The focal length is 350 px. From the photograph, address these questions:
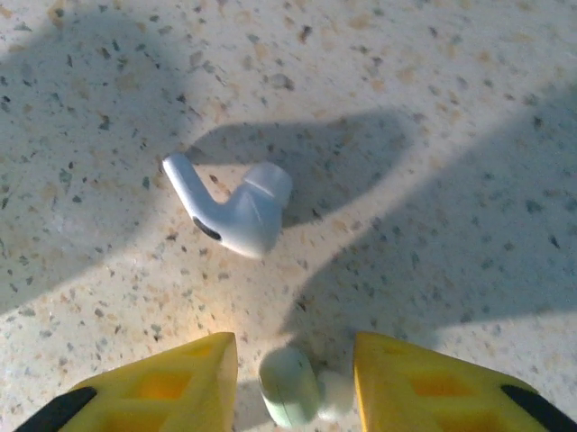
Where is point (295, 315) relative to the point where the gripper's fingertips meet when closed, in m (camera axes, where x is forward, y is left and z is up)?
(0.005, 0.000, 0.008)

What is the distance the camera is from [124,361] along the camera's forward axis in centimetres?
10.2

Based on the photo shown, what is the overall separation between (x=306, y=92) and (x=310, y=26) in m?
0.014

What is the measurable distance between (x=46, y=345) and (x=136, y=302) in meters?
0.031

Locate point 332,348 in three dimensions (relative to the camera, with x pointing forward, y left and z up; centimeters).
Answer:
(10.0, -1.2, -3.7)

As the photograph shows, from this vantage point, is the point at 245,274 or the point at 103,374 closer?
the point at 103,374

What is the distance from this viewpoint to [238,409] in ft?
0.347

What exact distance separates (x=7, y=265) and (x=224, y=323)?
0.200ft

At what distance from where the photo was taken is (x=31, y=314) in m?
0.099

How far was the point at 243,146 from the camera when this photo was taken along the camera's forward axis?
0.087 m

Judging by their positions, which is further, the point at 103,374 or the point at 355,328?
the point at 355,328

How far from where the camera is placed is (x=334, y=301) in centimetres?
9.7

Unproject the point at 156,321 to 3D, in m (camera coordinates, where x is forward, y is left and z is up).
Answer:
(0.099, 0.038, -0.029)

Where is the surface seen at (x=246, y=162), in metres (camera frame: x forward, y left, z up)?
(0.088, 0.011, 0.014)

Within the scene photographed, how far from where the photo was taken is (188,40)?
0.081m

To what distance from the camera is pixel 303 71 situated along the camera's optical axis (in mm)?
83

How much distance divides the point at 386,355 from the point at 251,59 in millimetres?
73

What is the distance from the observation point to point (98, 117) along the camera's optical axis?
3.37 inches

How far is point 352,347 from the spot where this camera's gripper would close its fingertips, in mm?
18

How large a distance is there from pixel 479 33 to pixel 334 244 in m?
0.060

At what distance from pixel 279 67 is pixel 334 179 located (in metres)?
0.030

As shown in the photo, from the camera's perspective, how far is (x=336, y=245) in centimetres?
9.3

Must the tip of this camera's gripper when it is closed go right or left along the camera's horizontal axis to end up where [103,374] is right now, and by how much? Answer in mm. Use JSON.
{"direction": "left", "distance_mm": 38}
